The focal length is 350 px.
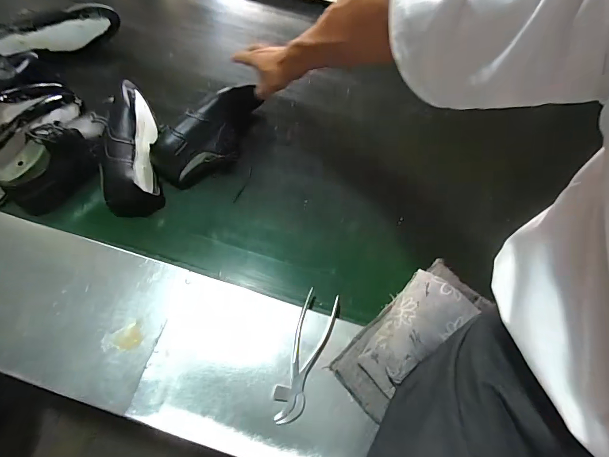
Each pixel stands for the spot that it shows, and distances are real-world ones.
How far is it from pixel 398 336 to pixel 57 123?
68.1cm

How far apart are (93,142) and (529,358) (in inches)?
29.50

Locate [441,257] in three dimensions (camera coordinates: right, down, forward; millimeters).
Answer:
(240, 52, 619)

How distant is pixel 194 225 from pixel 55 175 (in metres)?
0.246

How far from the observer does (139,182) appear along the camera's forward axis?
0.610 m

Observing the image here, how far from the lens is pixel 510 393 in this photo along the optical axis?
0.350 meters

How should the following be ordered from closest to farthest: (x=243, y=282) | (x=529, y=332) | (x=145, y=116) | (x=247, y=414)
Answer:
(x=529, y=332)
(x=247, y=414)
(x=243, y=282)
(x=145, y=116)

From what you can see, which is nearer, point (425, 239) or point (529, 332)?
point (529, 332)

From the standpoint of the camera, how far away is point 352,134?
2.443ft

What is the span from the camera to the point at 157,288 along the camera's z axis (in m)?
0.570

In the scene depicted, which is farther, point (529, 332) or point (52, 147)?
point (52, 147)

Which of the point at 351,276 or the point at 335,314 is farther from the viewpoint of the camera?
the point at 351,276

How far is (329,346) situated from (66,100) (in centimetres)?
68.6

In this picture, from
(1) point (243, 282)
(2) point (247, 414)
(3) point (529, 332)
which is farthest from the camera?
(1) point (243, 282)

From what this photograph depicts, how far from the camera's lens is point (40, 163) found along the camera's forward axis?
59.6cm

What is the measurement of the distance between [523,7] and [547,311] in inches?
9.34

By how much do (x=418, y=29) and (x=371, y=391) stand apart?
17.55 inches

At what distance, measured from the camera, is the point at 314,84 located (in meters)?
0.786

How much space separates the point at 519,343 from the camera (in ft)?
1.068

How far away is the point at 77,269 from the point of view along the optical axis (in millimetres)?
585

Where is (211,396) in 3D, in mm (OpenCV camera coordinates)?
(-134, 241, 507)

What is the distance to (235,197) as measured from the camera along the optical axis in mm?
679

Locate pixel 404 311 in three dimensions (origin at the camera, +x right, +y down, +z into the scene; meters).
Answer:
(0.146, 0.120, 0.516)
